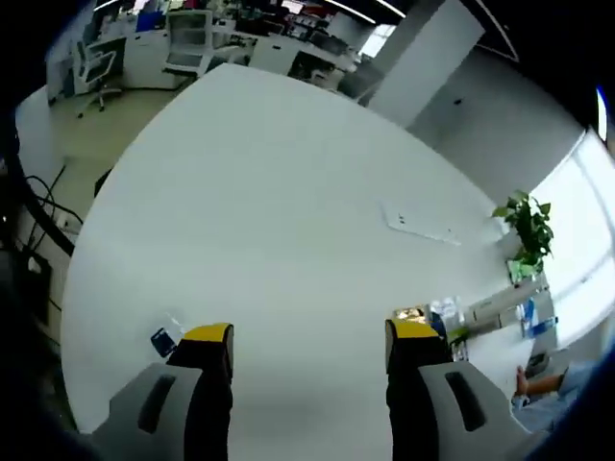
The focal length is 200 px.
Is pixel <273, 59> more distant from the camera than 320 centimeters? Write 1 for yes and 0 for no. 0
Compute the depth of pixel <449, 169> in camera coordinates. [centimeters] 81 centimeters
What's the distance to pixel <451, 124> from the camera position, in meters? 2.16 meters
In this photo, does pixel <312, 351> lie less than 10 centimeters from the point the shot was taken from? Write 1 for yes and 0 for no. 0
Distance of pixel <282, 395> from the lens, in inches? 6 inches
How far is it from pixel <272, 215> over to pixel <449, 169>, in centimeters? 97 centimeters
